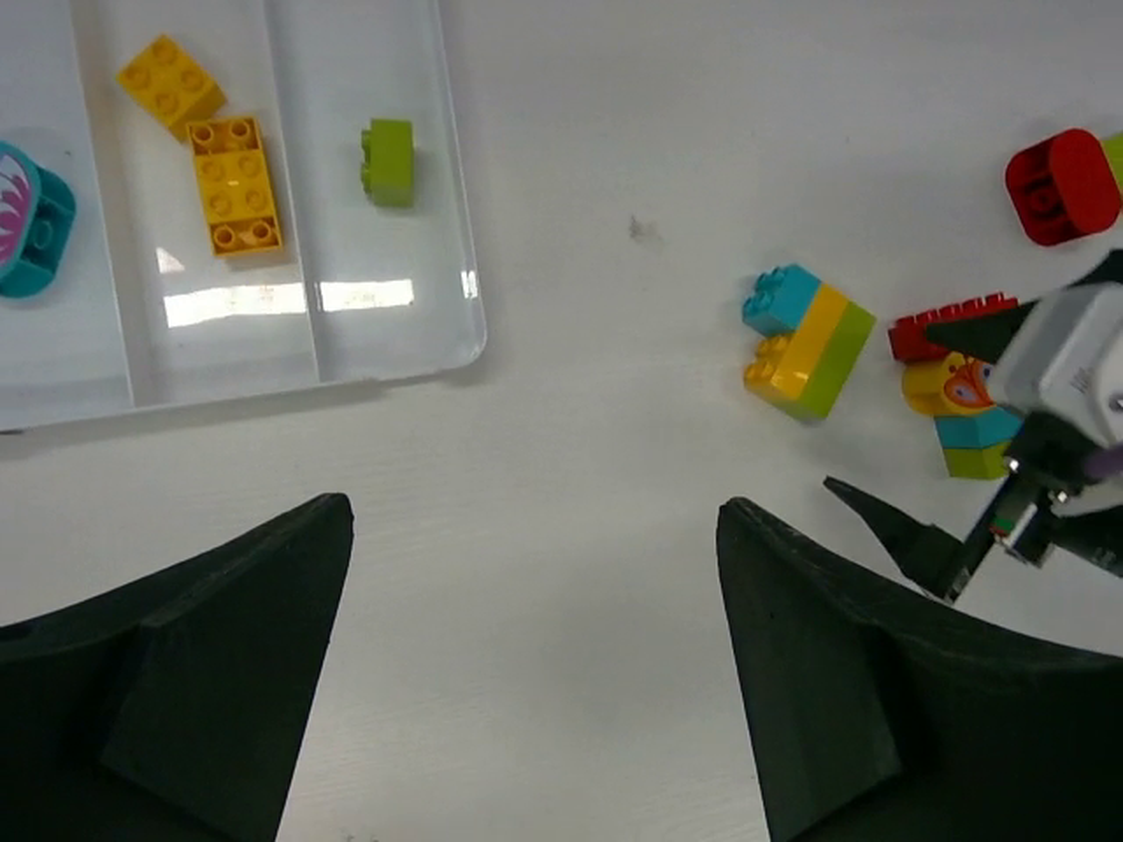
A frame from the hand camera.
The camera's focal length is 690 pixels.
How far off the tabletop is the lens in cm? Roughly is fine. 36
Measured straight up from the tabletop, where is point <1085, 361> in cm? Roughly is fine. 20
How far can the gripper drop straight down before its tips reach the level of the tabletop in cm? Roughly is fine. 21
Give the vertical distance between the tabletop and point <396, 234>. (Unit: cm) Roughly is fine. 0
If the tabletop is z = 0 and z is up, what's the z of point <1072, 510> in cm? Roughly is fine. 16
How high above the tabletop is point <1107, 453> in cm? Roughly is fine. 21
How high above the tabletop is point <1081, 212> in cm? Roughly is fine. 3
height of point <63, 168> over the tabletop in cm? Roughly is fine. 0
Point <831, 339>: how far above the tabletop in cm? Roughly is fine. 3
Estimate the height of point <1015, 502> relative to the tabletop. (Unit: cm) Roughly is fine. 16
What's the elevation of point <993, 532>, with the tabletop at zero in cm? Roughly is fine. 15
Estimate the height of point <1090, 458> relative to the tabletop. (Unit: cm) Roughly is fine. 20
